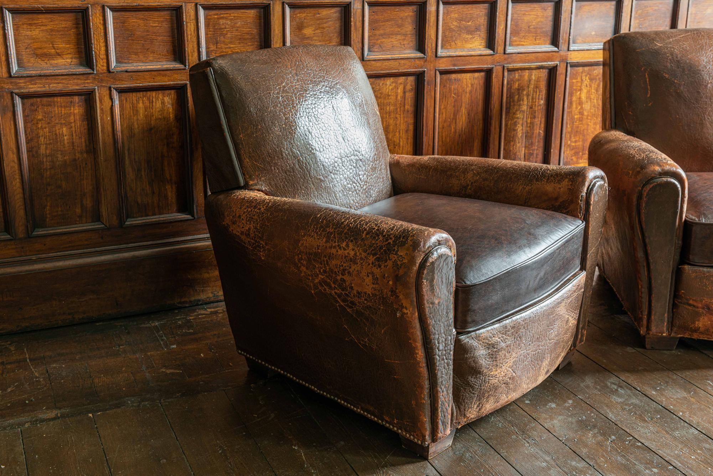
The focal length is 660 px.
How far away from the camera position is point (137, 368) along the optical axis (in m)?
1.91

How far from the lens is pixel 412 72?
2.45m

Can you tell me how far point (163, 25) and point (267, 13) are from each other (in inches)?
13.4

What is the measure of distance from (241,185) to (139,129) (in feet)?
2.09

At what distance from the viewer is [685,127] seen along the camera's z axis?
89.2 inches

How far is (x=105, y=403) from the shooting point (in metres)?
1.73

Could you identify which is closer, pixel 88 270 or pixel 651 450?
pixel 651 450

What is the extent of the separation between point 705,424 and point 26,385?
1.77 metres

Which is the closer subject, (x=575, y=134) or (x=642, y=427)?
(x=642, y=427)

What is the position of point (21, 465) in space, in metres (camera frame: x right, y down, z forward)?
(-0.75, 0.51, 1.48)

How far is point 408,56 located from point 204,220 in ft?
3.10

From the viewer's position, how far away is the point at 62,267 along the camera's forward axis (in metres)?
2.11

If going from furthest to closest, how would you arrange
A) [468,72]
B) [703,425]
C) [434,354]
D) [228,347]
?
1. [468,72]
2. [228,347]
3. [703,425]
4. [434,354]

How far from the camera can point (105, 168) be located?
2.11m

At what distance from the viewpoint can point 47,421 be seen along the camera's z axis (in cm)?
164

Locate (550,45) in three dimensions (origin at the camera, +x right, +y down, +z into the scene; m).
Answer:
(0.79, -0.78, 2.68)

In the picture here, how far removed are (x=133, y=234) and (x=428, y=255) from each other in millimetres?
1280

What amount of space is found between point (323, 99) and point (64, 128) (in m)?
0.84

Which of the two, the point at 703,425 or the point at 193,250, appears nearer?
the point at 703,425

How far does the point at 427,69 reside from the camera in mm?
2469

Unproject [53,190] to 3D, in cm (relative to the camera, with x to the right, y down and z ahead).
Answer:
(-95, -15, 207)

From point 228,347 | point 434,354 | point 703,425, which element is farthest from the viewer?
point 228,347

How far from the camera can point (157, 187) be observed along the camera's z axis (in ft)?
7.24
